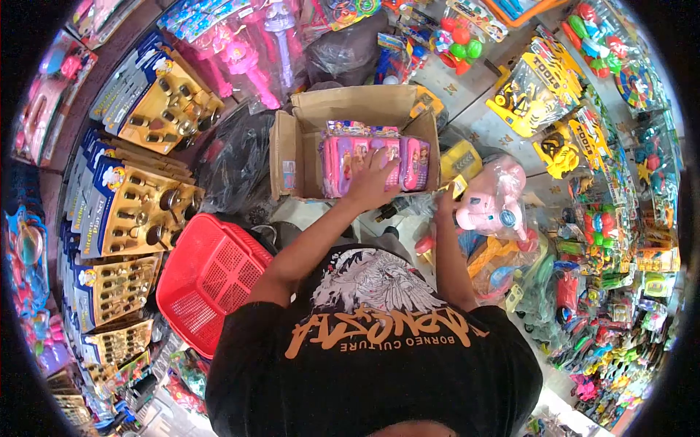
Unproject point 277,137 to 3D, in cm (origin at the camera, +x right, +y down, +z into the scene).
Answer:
(-21.8, -24.2, 61.1)

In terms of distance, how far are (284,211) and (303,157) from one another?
0.62 meters

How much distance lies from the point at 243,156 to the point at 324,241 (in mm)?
710

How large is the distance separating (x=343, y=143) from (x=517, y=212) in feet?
2.50

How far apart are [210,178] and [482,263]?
4.629ft

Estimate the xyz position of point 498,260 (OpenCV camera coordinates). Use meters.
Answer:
(0.804, 0.225, 1.015)

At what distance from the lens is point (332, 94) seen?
614 millimetres

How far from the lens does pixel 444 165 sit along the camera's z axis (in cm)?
111.8

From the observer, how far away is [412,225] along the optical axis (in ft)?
4.87

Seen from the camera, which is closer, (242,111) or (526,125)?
(526,125)

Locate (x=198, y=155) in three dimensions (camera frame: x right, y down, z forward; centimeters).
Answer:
(-73.6, -30.9, 86.8)

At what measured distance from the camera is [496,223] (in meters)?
0.88

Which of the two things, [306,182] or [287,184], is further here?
[306,182]

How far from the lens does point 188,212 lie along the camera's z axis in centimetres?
63.8

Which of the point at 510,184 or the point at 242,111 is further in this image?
the point at 242,111

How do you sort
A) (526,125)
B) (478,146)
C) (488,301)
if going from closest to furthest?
(526,125)
(488,301)
(478,146)

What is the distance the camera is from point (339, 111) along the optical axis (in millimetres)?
724

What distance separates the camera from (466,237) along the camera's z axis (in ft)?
3.81

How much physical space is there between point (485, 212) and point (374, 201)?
2.356ft

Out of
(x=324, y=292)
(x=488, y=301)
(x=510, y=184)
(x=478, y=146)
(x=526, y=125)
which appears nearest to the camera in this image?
(x=324, y=292)

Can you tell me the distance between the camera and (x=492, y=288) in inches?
39.81

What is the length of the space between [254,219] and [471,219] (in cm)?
123.3

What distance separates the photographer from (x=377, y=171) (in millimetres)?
504
